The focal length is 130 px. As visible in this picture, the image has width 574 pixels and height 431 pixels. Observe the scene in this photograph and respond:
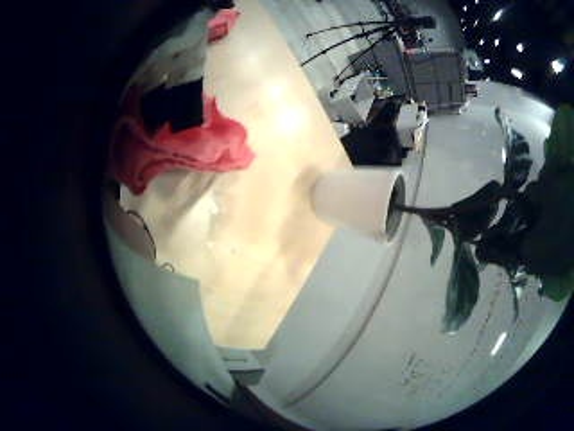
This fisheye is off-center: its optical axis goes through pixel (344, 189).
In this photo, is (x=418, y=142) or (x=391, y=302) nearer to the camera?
(x=391, y=302)

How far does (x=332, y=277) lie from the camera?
2.510 ft

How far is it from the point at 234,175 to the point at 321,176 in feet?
0.720

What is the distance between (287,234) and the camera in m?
0.315

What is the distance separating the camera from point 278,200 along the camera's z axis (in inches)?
11.38

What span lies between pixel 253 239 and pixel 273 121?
26.0 centimetres

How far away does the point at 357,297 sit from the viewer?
640mm

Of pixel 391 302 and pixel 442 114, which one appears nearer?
pixel 391 302

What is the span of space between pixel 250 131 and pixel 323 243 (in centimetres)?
37.6

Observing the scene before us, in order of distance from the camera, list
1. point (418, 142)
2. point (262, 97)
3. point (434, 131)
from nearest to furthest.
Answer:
point (262, 97) < point (418, 142) < point (434, 131)

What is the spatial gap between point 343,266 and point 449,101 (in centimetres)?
208.2

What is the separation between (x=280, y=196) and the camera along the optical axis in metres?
0.292

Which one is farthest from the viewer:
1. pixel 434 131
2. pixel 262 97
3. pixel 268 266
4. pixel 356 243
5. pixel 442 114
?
pixel 442 114

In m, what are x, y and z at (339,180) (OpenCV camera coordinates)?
(-0.011, -0.023, 0.327)

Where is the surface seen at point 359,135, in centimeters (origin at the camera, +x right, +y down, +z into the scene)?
(12.9, -45.9, 108.5)

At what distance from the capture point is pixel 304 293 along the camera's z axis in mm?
753

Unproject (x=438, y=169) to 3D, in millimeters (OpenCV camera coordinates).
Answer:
(759, -163, 941)

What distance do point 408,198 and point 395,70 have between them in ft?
4.987

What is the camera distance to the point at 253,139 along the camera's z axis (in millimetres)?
225

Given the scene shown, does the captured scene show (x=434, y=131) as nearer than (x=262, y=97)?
No

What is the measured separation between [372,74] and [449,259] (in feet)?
6.065

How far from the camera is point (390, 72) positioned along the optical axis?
1.254m

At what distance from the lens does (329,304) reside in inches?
26.07
